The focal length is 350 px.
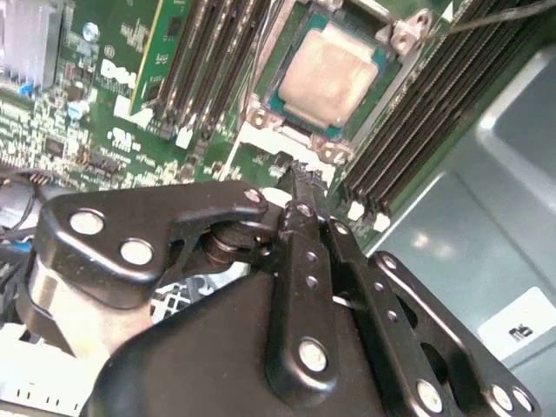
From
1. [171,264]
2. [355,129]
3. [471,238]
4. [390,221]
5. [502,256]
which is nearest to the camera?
[171,264]

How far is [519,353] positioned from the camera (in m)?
0.132

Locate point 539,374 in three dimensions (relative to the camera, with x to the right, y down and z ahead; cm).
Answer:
(9.5, 6.0, 12.3)

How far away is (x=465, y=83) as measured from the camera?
0.187m

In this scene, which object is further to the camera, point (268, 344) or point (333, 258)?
point (333, 258)

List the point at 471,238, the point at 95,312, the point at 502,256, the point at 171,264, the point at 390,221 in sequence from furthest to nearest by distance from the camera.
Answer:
1. the point at 390,221
2. the point at 471,238
3. the point at 502,256
4. the point at 171,264
5. the point at 95,312

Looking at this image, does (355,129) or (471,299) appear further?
(355,129)

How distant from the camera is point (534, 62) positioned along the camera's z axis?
182 mm

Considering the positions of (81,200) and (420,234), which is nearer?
(81,200)

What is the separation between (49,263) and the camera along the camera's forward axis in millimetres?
65

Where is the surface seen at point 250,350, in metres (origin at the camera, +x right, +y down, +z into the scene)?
(-0.005, 0.027, 0.065)

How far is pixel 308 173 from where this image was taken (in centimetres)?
16.0

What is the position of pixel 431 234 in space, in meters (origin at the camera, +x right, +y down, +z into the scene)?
(0.091, 0.017, 0.202)

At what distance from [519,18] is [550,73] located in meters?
0.032

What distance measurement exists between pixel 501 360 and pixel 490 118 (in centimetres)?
13.1

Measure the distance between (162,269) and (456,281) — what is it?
0.156 meters

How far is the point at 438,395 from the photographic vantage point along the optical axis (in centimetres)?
6.7

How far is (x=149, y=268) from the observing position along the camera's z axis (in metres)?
0.067

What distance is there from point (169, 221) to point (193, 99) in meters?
0.130

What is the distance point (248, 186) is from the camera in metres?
0.116

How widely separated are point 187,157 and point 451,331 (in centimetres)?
17.4

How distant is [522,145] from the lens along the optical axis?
0.171 metres

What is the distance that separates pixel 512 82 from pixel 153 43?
18.9 cm
